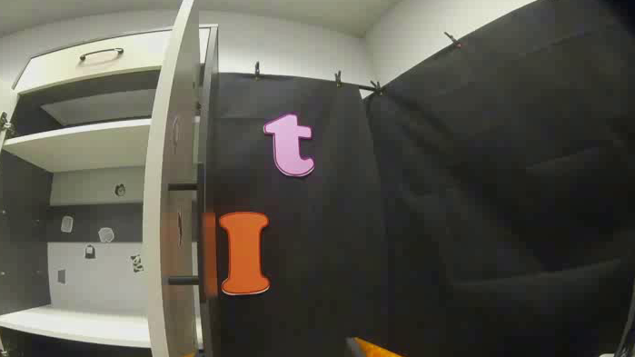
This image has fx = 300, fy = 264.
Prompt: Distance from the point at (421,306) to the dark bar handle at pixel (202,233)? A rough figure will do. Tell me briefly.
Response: ~0.91 m

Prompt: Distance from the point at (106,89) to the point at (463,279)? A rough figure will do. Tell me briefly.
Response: ~1.17 m

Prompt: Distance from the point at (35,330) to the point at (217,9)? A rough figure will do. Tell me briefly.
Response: ~2.30 m

